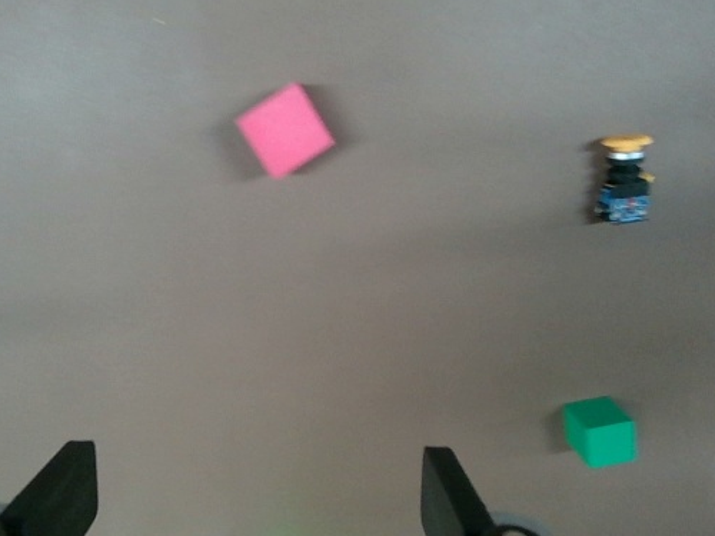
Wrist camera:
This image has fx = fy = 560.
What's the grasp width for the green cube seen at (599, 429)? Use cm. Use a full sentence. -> The physical width of the green cube seen at (599, 429) comes out to 6.9 cm.
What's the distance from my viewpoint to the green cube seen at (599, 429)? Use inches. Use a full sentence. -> The depth of the green cube seen at (599, 429) is 22.3 in.
